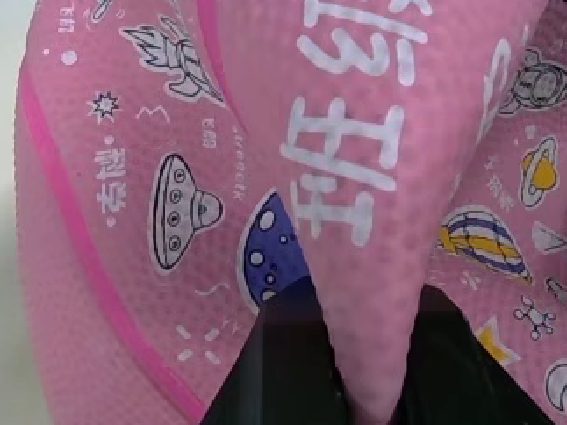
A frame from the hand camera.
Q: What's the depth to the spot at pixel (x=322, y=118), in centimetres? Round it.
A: 7 centimetres.
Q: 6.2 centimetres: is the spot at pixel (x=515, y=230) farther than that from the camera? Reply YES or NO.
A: YES.
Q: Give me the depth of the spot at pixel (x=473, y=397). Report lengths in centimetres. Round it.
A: 6 centimetres.
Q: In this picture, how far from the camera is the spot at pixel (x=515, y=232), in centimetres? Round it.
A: 15 centimetres.
